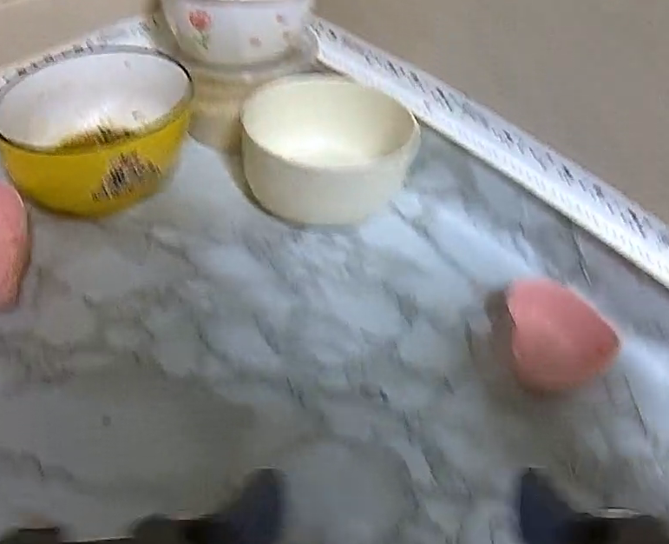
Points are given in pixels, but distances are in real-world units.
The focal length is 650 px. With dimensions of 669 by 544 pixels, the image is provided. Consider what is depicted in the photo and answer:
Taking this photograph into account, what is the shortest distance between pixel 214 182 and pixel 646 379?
12.12 inches

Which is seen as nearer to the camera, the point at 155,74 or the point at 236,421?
the point at 236,421

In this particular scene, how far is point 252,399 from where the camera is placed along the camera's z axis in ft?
1.056

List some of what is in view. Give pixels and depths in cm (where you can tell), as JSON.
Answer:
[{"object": "cream bowl", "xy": [330, 149], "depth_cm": 46.0}, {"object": "marble counter", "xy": [147, 374], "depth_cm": 32.5}, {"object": "yellow bowl", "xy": [91, 140]}, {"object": "white flowered bowl", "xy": [239, 5], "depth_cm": 37.3}, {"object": "pink heart dish", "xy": [555, 335], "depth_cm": 35.5}]

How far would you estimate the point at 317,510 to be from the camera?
281mm

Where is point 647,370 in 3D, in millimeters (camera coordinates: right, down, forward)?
(189, 58, 358)

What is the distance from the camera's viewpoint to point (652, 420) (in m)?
0.333

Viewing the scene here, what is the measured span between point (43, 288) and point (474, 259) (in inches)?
10.56

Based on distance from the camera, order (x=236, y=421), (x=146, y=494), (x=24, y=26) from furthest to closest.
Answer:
(x=24, y=26), (x=236, y=421), (x=146, y=494)

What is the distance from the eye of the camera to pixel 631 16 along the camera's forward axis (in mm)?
303

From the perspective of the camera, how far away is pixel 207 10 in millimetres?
376

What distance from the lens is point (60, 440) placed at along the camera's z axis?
0.292m

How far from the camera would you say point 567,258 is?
390 millimetres

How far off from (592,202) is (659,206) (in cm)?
4.3

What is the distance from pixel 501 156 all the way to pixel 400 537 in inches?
9.51

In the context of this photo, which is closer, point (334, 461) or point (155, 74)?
point (334, 461)

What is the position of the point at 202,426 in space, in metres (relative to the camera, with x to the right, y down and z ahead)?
(-0.065, 0.074, 0.307)

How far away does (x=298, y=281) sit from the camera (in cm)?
38.3
